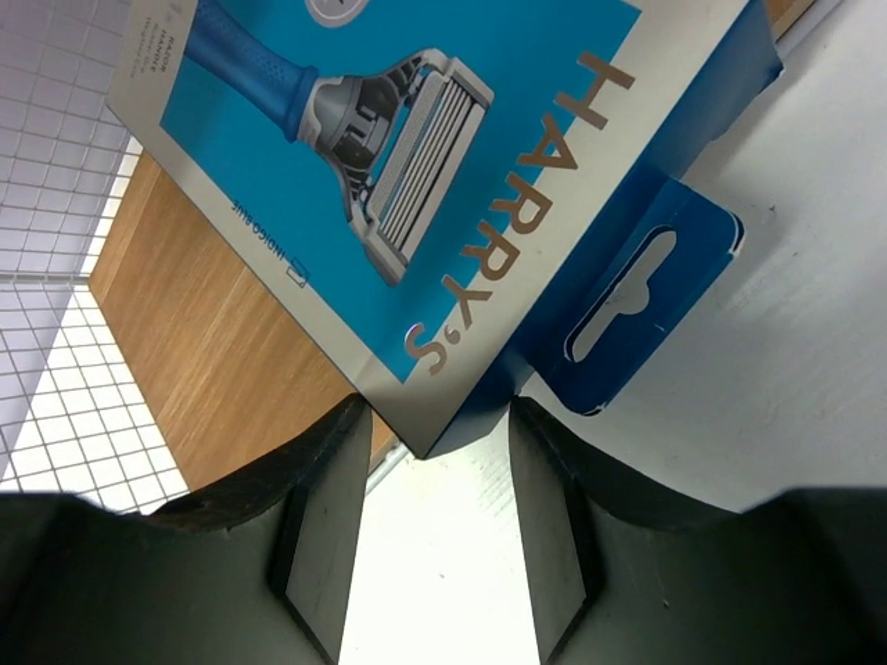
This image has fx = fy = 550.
Input: Would you say the handle @ (279,86) is left or right of the gripper?
Output: left
Input: fingertips—the blue-and-grey cardboard razor box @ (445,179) distance in cm? Just the number.
Output: 6.0
Input: How far forward until the jaws are level with the handle @ (279,86) in cm? Just the number.
Output: 6.3
